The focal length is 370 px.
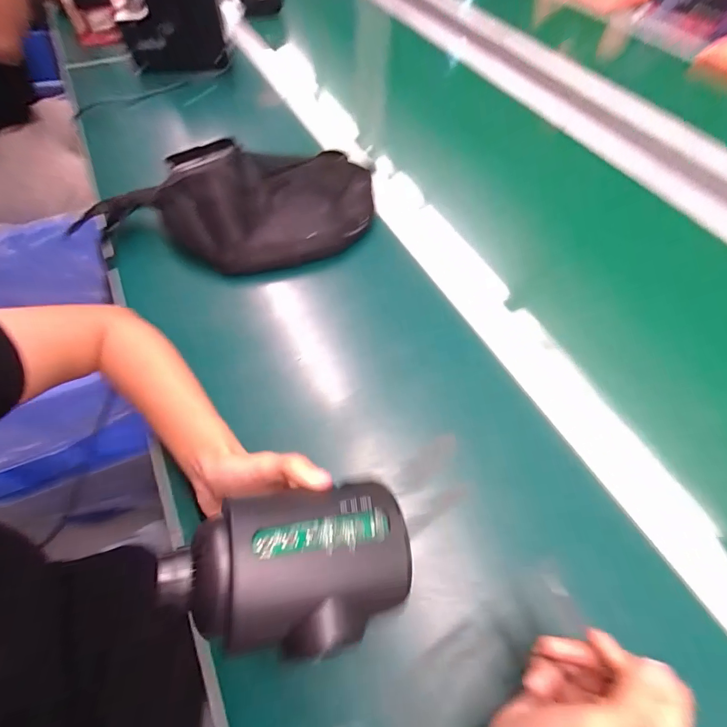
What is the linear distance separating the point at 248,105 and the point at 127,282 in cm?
45.2

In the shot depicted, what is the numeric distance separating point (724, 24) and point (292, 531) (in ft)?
4.758

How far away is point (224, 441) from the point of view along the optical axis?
277 mm

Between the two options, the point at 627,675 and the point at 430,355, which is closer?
the point at 627,675

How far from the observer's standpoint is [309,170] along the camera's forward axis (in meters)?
0.459

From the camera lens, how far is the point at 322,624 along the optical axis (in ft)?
0.581

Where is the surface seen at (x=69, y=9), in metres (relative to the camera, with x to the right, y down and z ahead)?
(-0.563, -0.676, 0.708)

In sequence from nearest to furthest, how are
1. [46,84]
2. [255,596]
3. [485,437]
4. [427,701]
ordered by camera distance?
[255,596]
[427,701]
[485,437]
[46,84]

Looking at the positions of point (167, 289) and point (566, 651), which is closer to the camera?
point (566, 651)

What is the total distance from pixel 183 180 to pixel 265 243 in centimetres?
11.0

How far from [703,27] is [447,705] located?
1.458 metres

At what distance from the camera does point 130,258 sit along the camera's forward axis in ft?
1.528

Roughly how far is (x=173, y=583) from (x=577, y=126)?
97.2cm

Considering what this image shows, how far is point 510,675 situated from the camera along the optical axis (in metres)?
0.256

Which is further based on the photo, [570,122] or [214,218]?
[570,122]

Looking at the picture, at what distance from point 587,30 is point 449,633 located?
1877 mm

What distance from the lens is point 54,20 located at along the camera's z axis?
2.677 feet

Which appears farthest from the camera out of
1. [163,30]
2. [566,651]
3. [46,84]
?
[46,84]

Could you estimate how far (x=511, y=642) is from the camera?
0.268m

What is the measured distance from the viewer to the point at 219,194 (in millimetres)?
423

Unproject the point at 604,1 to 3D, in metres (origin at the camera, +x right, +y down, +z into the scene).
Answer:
(0.784, -1.179, 1.205)

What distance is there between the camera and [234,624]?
17.9cm

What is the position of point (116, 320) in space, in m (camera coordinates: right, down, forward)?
(-0.217, -0.038, 0.326)
